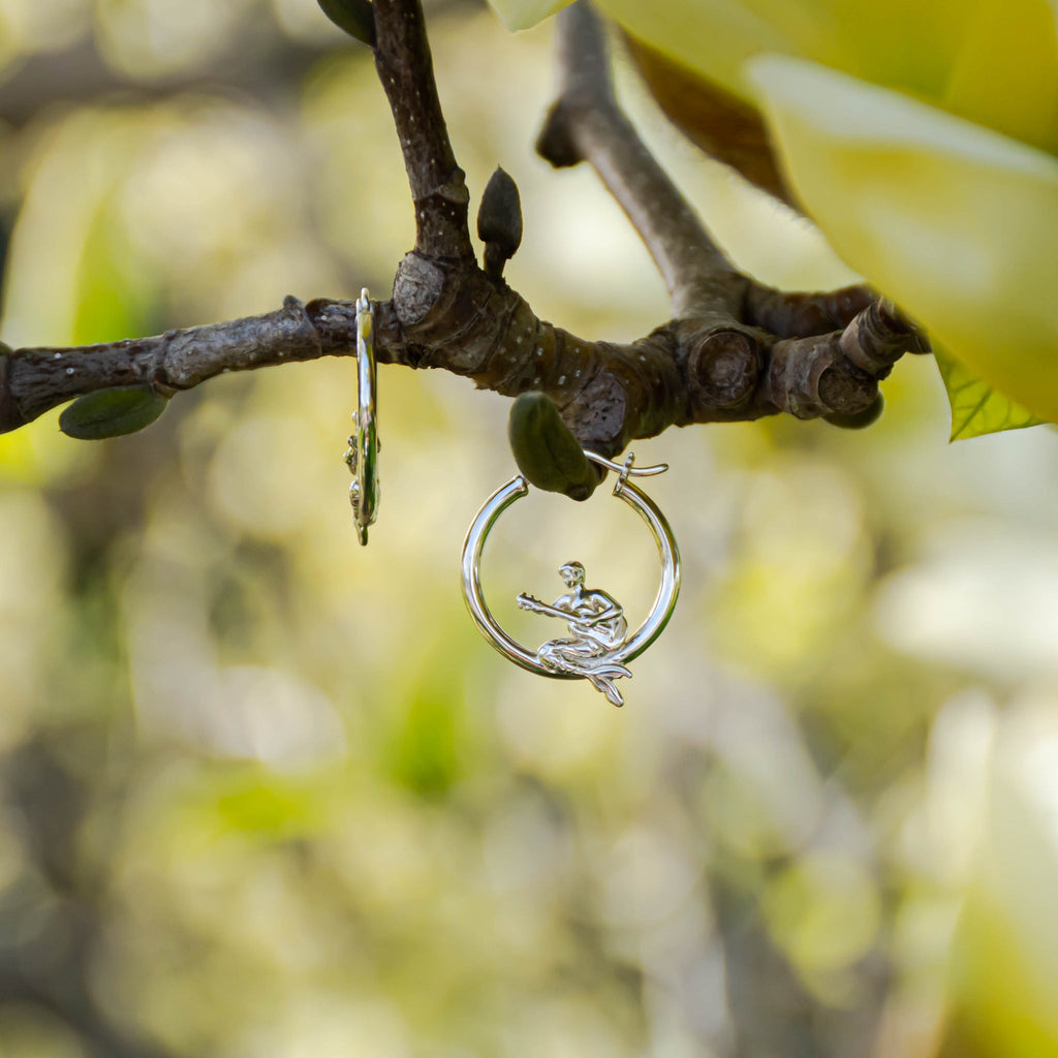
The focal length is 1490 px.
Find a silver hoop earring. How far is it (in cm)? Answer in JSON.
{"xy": [581, 602], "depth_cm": 17.2}
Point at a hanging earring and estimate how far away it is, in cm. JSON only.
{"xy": [364, 428], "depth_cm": 14.7}
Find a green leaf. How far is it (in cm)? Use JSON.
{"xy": [112, 412], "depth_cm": 13.7}
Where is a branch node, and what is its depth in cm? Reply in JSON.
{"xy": [723, 367], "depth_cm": 15.6}
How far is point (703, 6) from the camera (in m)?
0.104
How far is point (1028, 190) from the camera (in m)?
0.095
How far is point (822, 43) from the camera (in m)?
0.103
